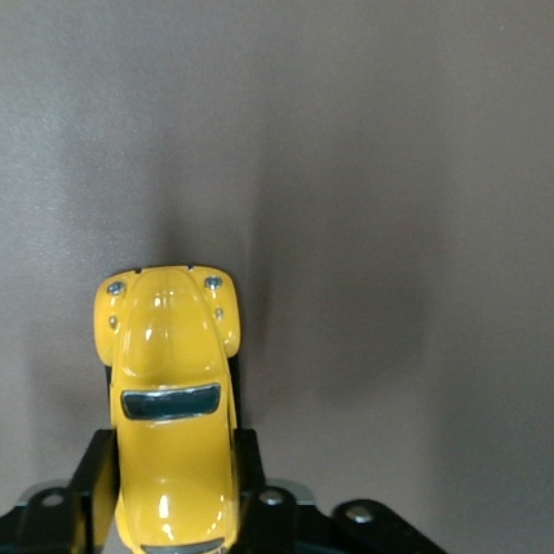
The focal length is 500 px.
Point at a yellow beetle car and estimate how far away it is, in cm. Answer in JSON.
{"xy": [168, 333], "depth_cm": 15.2}
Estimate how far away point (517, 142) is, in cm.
17.5
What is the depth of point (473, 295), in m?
0.18
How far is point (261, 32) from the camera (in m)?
0.17
